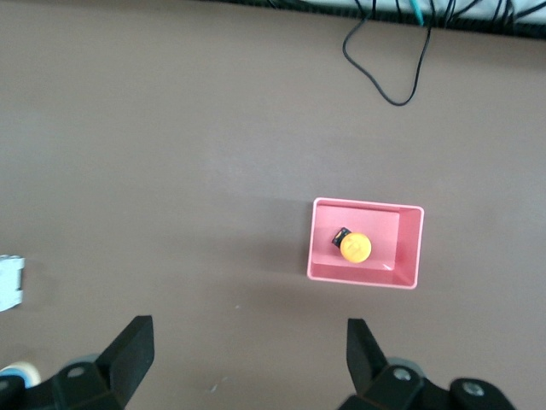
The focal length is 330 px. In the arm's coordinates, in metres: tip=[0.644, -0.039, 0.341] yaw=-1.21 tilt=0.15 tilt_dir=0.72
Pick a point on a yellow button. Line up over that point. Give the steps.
Yellow button: at (355, 247)
Where the gripper would land: (277, 249)
Offset right in the picture ≈ 0.100 m
Offset up in the picture ≈ 0.011 m
Picture right, in the arm's axes = (cos(yaw), sin(yaw)) = (cos(-1.21), sin(-1.21)) = (0.353, -0.936)
Picture up, in the arm's axes = (-sin(yaw), cos(yaw)) = (0.936, 0.353)
Move = offset right · picture right + offset up · picture up = 0.100 · (0.353, -0.936) + 0.011 · (0.936, 0.353) = (0.046, -0.090) m
Target = tip + move = (0.644, -0.039) + (0.046, -0.090) = (0.690, -0.129) m
Length of the move = √(0.046² + (-0.090)²) = 0.101 m
Lined up before moving (within 0.02 m)? 0.101 ≥ 0.02, so no
